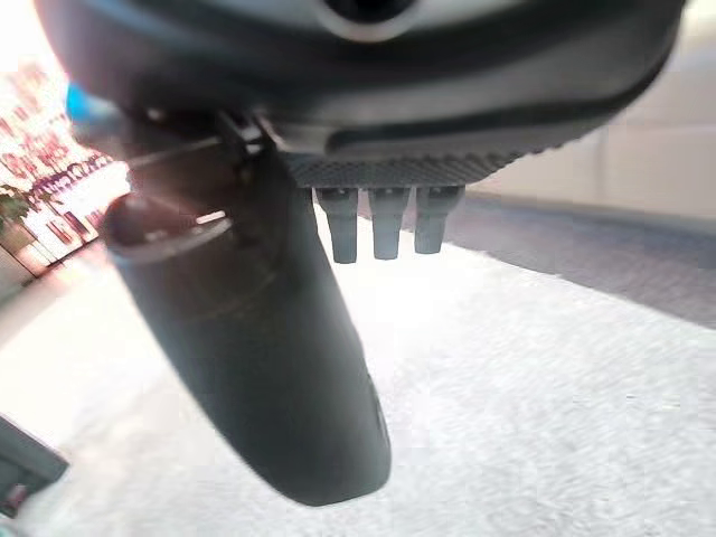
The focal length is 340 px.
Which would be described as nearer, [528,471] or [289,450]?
[289,450]

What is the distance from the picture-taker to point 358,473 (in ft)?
0.230

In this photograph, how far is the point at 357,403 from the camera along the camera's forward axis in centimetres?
6.7

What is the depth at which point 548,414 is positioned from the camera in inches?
17.15

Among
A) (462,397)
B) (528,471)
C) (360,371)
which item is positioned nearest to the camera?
(360,371)

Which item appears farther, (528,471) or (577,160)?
(577,160)

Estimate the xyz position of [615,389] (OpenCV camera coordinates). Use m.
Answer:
(0.327, 0.137, 0.420)

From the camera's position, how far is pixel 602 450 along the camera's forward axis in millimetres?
379

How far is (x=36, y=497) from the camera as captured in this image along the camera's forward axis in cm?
75.4

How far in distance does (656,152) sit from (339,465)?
587 mm

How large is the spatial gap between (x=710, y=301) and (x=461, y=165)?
23.54 inches

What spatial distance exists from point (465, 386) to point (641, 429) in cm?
21.0

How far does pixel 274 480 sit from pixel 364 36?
0.077m

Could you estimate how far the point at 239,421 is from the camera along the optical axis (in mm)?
61

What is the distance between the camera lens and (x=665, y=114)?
0.405 m

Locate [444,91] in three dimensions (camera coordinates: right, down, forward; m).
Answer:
(0.012, -0.026, 0.046)

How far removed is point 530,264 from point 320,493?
0.700 m

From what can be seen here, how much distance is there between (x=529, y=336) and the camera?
54.1 centimetres

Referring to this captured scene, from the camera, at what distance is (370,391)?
0.074 m

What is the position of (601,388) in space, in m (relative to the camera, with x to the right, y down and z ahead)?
(0.314, 0.139, 0.429)

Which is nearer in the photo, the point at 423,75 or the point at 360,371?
the point at 423,75

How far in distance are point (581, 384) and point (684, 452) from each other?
0.119m

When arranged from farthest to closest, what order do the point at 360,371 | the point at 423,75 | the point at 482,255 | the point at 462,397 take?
the point at 482,255 → the point at 462,397 → the point at 360,371 → the point at 423,75
